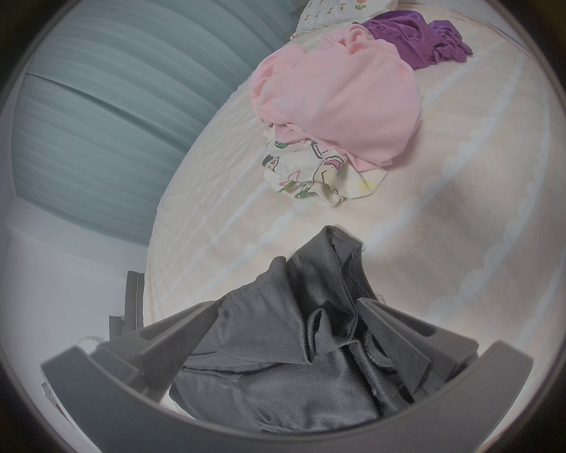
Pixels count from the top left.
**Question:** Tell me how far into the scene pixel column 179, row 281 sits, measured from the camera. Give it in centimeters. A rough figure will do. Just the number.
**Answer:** 35

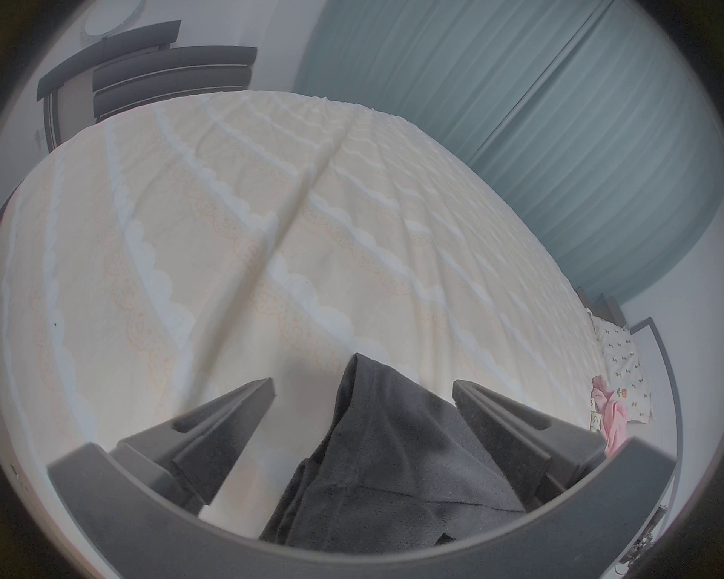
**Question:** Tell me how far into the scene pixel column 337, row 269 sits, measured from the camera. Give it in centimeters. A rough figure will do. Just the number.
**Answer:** 14

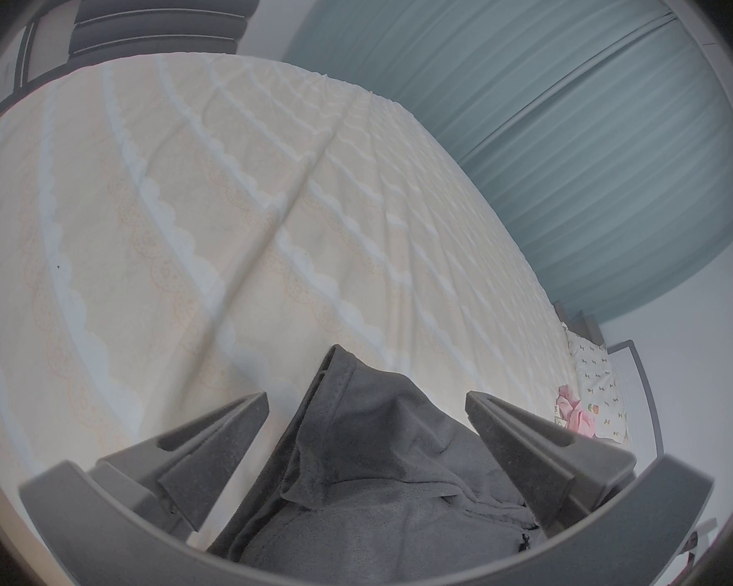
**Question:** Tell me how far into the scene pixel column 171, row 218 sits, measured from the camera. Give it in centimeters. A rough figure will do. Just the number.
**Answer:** 11

